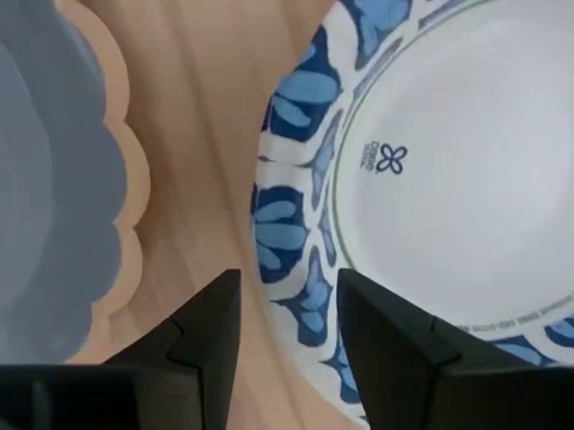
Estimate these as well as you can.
**Question:** distance from camera to the blue-and-white patterned dish seen at (475, 179) in cm? Tell me briefly.
**Answer:** Roughly 15.9 cm from the viewpoint.

**Question:** what is distance of pixel (74, 176) to the camera
I need it in cm. Tell me briefly.
**Answer:** Around 13.1 cm.

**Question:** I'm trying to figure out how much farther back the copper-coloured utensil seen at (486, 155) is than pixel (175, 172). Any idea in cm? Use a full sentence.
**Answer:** I can't answer that: there isn't a copper-coloured utensil in the photo.

